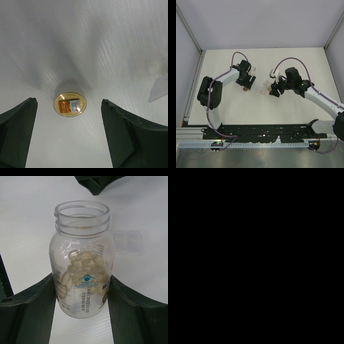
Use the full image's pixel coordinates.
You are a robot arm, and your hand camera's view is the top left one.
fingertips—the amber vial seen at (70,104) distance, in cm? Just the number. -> 1.0
